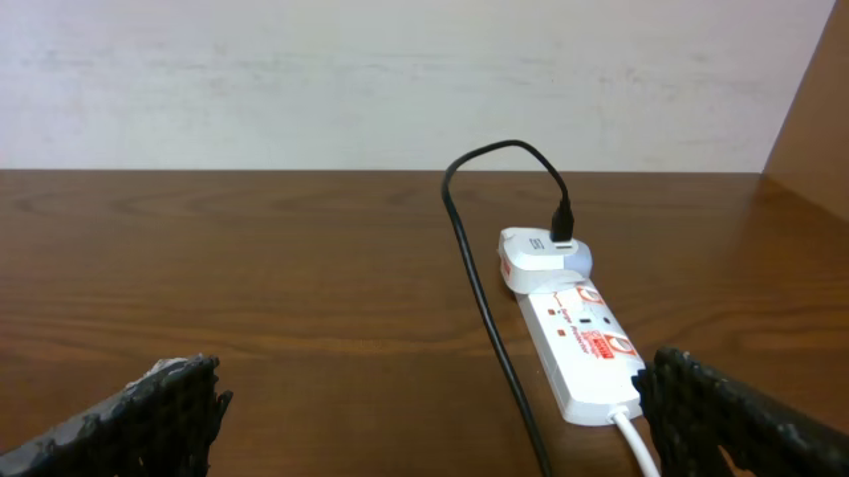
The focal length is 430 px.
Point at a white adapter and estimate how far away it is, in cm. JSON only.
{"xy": [590, 359], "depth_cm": 28.9}
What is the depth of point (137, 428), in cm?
7.2
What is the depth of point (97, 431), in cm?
6.5
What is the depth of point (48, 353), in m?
0.312
